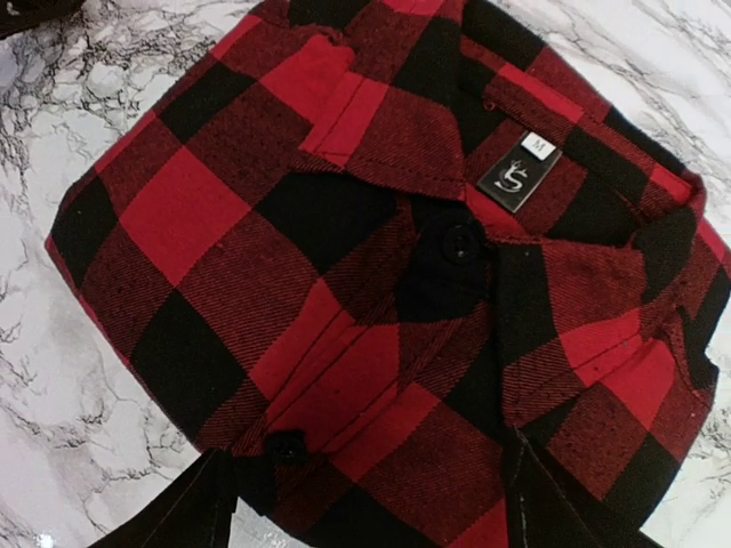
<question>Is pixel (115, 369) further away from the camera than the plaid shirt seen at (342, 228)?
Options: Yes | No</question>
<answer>Yes</answer>
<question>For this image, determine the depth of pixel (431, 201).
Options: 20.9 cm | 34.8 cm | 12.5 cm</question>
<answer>12.5 cm</answer>
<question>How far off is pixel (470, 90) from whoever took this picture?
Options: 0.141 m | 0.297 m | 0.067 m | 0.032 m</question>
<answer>0.141 m</answer>
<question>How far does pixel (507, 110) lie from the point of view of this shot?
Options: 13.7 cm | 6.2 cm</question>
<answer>13.7 cm</answer>
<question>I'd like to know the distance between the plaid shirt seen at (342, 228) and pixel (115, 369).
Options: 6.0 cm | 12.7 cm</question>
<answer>12.7 cm</answer>
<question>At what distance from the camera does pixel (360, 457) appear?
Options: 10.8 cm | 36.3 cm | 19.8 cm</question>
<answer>10.8 cm</answer>
